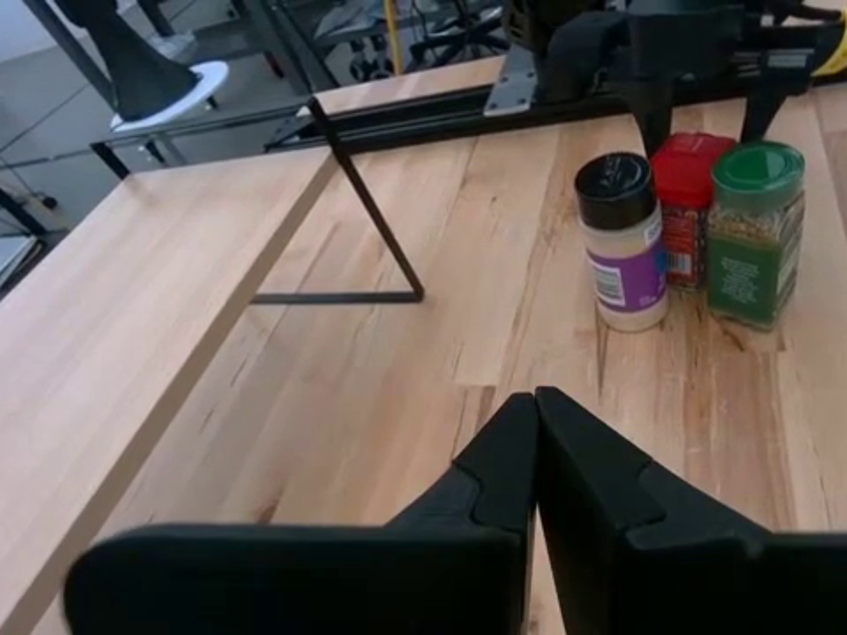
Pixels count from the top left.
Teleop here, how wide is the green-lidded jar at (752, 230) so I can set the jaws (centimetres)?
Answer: 5.0
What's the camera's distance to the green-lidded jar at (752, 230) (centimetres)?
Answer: 30.1
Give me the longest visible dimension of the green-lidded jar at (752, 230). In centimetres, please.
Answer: 10.9
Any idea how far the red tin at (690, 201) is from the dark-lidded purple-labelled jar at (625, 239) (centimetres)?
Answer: 5.1
